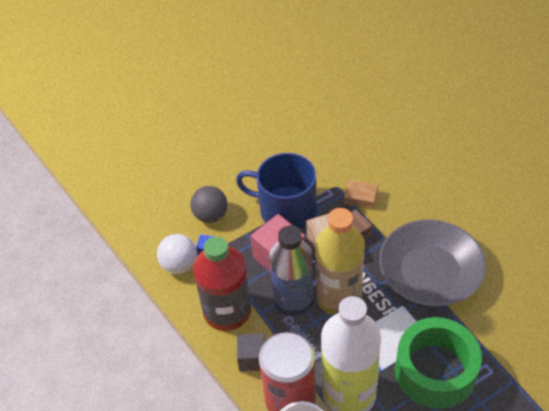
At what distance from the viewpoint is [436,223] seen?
1240 mm

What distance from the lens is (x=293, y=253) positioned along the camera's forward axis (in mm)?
1086

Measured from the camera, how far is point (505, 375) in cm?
111.1

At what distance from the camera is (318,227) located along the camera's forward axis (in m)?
1.206

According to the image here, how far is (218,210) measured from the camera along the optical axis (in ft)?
4.125

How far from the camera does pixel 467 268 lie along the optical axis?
3.958ft

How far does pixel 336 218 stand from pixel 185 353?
1.204 m

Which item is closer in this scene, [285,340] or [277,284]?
[285,340]

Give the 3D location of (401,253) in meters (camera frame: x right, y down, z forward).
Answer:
(0.182, 0.069, 1.230)

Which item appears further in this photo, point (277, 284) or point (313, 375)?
point (277, 284)

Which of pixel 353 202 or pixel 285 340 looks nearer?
pixel 285 340

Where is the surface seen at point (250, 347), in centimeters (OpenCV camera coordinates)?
(-3.1, 18.6, 111.6)

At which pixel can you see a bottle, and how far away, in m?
(223, 286), 1.088 m

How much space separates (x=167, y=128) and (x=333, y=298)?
45.4 centimetres

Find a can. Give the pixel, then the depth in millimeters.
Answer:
(287, 371), 997 millimeters

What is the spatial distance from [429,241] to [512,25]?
20.54 inches

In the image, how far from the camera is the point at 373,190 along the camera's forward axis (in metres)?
1.290

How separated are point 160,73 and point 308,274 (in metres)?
0.562

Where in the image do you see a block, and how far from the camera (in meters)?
(249, 352), 1.112 meters

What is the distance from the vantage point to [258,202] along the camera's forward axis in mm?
1314
